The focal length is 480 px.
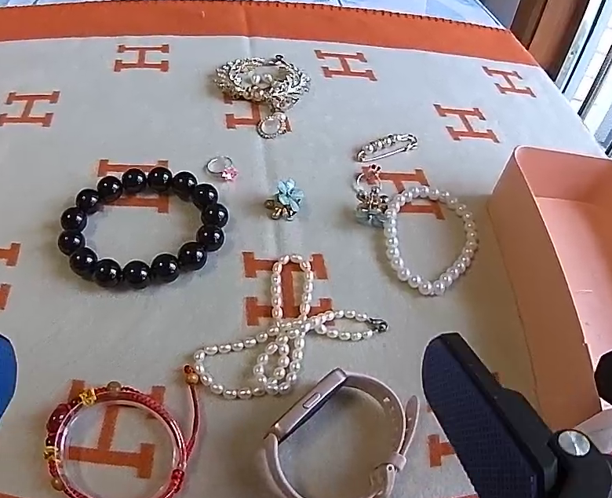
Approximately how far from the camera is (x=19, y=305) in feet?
0.718

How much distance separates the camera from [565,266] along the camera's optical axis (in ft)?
0.968

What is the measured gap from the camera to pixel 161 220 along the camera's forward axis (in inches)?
10.56

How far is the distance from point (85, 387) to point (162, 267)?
0.073 metres

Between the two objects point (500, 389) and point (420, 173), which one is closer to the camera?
point (500, 389)

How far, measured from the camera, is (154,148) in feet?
0.988

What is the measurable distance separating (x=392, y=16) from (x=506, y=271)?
31.8 centimetres

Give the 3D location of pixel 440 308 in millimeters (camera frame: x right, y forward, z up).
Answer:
(77, 265, -34)

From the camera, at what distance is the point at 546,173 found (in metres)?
0.311

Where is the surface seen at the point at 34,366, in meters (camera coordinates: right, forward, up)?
(-0.128, 0.203, -0.060)

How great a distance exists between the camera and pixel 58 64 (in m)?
0.343

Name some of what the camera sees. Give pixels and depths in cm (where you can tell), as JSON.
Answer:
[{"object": "safety-pin brooch", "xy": [386, 145], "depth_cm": 33.6}, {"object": "flower charm", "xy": [372, 210], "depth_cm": 28.7}, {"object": "pink smartwatch", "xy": [307, 403], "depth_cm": 19.7}, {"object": "black bead bracelet", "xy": [131, 271]}, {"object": "silver brooch", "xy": [262, 81], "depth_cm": 36.1}, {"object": "pearl necklace", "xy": [284, 344]}]

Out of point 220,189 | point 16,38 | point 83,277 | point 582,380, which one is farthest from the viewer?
point 16,38

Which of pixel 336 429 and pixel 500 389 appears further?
pixel 336 429

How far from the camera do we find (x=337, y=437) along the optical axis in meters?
0.213

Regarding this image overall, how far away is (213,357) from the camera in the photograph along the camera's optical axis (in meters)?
0.226

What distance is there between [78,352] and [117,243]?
2.68 inches

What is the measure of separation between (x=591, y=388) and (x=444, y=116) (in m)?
0.248
